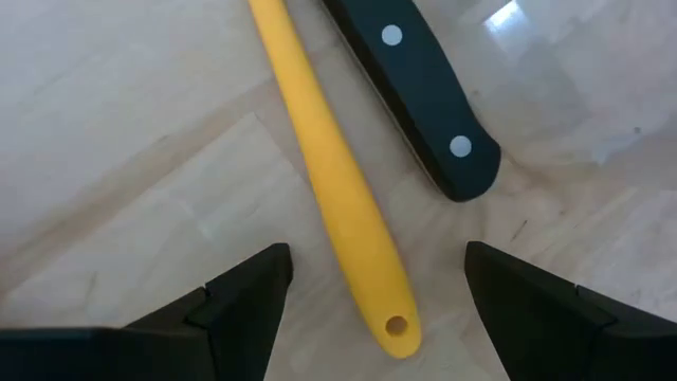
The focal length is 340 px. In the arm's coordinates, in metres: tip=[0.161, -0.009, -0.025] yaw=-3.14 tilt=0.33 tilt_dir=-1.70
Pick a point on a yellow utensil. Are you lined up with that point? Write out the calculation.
Yellow utensil: at (333, 185)
Spot straight below the gripper: (372, 254)
Gap right in the picture ~ -0.012 m
Gap up in the picture ~ 0.021 m
Picture right, in the arm's axes = (cos(yaw), sin(yaw)) = (cos(-3.14), sin(-3.14)) = (-1.000, -0.002)
Picture up, in the arm's axes = (-sin(yaw), cos(yaw)) = (0.002, -1.000)
Move = gap right * picture right + gap up * picture up = -0.012 * (-1.000, -0.002) + 0.021 * (0.002, -1.000) = (0.012, -0.021) m
Goal = tip + move = (0.161, -0.009) + (0.012, -0.021) = (0.173, -0.030) m
Length of the move = sqrt(0.012**2 + (-0.021)**2) = 0.024 m
Lined up (within 0.02 m)? 0.024 >= 0.02, so no
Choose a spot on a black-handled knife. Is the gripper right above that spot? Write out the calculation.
Black-handled knife: at (417, 90)
Spot straight below the gripper: (372, 254)
Gap right in the picture ~ 0.009 m
Gap up in the picture ~ 0.046 m
Picture right, in the arm's axes = (cos(yaw), sin(yaw)) = (cos(-3.14), sin(-3.14)) = (-1.000, -0.002)
Picture up, in the arm's axes = (-sin(yaw), cos(yaw)) = (0.002, -1.000)
Move = gap right * picture right + gap up * picture up = 0.009 * (-1.000, -0.002) + 0.046 * (0.002, -1.000) = (-0.009, -0.046) m
Goal = tip + move = (0.161, -0.009) + (-0.009, -0.046) = (0.152, -0.055) m
Length of the move = sqrt((-0.009)**2 + (-0.046)**2) = 0.047 m
Lined up (within 0.02 m)? 0.047 >= 0.02, so no
